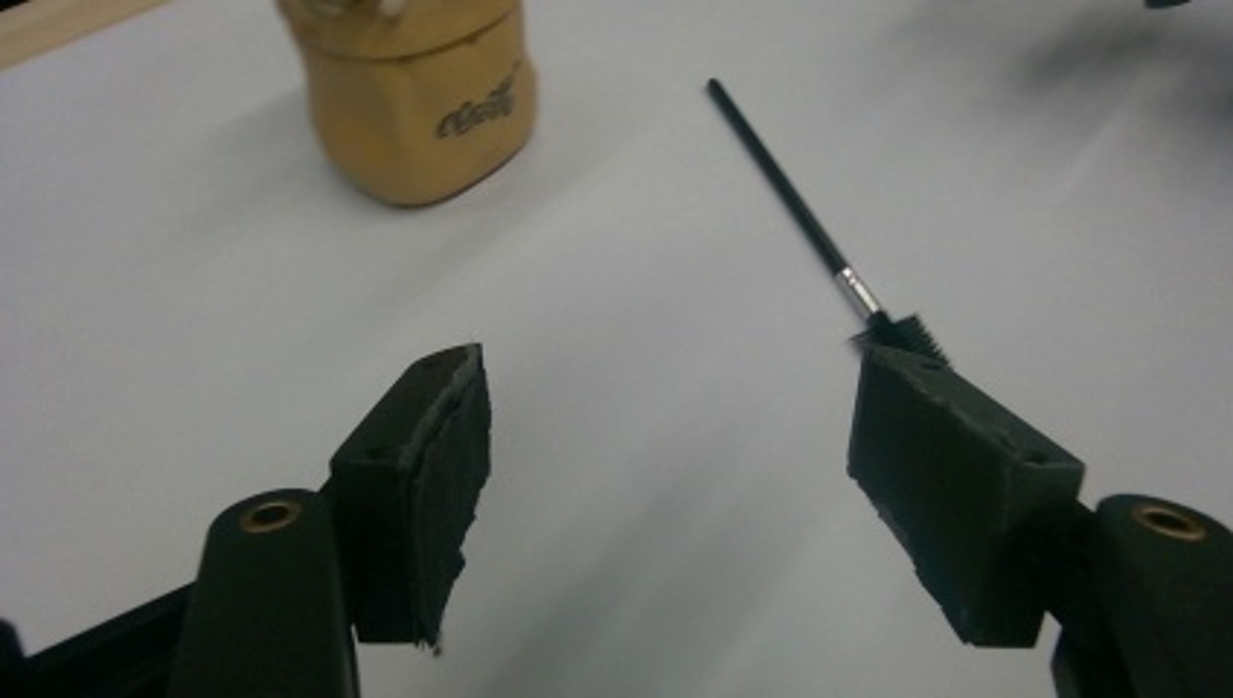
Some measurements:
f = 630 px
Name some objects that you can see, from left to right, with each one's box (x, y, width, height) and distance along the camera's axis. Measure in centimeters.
- tan cup: [276, 0, 262, 206]; 20.4 cm
- black brush: [707, 79, 241, 285]; 21.1 cm

